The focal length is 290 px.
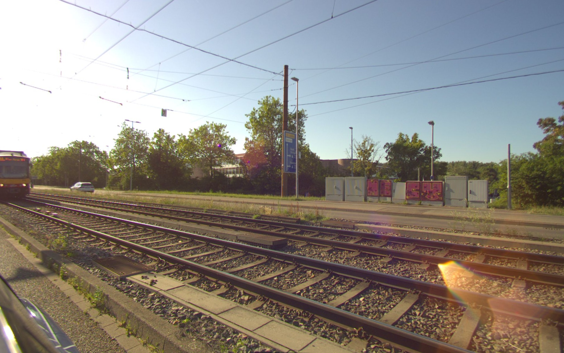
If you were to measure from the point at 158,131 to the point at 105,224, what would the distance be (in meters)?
49.1

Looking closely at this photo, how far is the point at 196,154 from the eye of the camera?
155ft

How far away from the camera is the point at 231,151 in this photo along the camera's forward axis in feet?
164

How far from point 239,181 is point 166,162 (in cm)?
1821

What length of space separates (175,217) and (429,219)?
399 inches

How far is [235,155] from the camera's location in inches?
2079

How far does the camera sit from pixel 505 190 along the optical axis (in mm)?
16879

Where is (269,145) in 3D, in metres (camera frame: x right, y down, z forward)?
(-1.06, -4.01, 40.11)

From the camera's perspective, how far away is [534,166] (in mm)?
15245

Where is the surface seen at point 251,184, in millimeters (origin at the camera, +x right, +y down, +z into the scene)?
(-3842, 1212, 42805)

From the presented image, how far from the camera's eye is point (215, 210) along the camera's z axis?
13.5m

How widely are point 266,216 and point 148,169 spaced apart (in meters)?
50.8

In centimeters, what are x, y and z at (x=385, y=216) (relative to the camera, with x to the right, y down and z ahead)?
(476, 177, 1291)

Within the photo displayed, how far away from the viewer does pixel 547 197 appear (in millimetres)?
14883

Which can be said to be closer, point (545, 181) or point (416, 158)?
point (545, 181)

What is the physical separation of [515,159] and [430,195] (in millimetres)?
5693

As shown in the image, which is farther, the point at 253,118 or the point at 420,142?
the point at 253,118

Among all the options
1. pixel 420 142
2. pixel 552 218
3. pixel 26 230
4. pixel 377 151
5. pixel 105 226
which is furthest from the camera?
pixel 377 151

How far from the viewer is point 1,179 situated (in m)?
22.0

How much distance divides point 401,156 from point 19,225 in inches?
1298

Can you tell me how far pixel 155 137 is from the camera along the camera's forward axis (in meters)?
53.6

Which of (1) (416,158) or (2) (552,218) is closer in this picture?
(2) (552,218)

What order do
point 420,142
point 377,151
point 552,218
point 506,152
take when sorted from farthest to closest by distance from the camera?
point 377,151 → point 420,142 → point 506,152 → point 552,218
